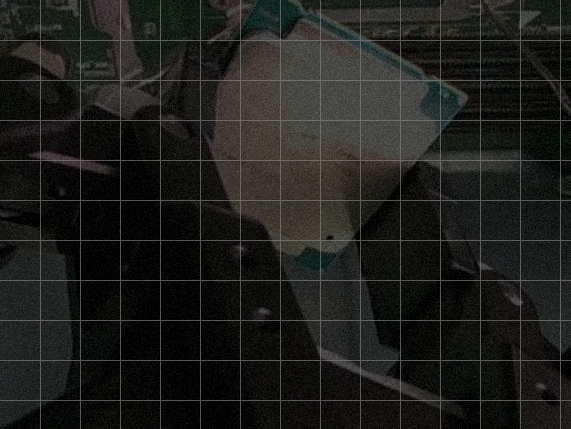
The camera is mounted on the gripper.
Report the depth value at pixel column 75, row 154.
0.109 meters
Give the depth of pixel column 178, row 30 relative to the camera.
0.251 meters
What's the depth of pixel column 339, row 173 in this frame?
0.149 meters
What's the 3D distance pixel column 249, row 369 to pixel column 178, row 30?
0.197 meters
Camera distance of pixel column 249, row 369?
0.074 meters
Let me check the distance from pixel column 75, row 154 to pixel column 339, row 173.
0.058 meters
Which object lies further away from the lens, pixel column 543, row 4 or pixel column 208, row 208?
pixel column 543, row 4
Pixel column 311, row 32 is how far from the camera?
0.134 meters
